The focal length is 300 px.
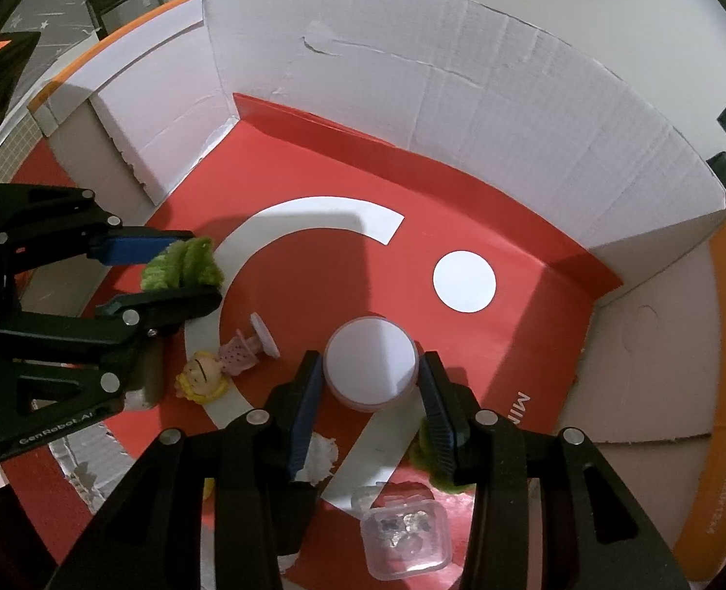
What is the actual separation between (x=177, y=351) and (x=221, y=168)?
11.0 centimetres

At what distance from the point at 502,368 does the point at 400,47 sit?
0.482ft

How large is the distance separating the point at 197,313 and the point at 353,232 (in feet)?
0.270

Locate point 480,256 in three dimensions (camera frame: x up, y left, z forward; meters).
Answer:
(0.019, -0.058, 0.140)

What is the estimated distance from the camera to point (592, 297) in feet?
0.431

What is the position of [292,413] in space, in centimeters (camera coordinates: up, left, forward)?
(-3.4, 2.0, 8.0)

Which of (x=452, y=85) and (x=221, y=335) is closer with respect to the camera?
(x=452, y=85)

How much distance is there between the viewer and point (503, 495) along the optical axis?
0.155 ft

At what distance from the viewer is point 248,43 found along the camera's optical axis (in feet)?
0.363

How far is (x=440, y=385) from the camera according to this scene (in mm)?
90

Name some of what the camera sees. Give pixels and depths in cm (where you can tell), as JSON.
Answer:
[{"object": "round white jar", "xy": [370, 368], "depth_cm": 10.9}, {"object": "clear plastic case", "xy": [404, 541]}]

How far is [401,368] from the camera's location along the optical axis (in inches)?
4.24

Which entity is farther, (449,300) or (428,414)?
(449,300)

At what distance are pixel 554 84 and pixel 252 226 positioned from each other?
0.493 ft

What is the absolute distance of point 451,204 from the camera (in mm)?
146

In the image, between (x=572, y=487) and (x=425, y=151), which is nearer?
(x=572, y=487)

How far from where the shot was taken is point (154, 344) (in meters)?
0.106

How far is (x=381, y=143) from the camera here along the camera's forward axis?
0.459 feet
